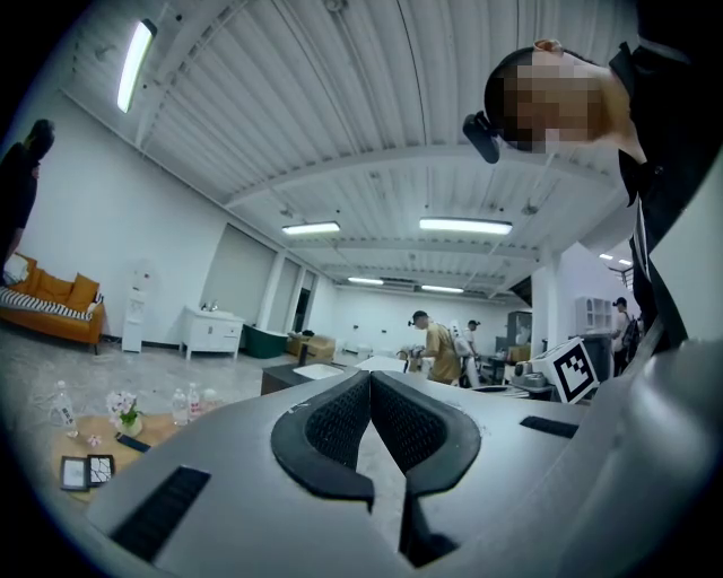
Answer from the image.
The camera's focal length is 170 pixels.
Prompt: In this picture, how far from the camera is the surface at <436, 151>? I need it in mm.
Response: 1269 millimetres

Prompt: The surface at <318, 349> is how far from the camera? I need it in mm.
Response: 3718 millimetres

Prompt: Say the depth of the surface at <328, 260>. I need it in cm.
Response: 516.2 centimetres

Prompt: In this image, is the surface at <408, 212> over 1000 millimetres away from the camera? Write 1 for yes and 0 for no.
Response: 1

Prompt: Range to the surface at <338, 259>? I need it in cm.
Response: 489.5 centimetres

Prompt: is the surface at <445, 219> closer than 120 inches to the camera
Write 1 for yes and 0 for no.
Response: 1

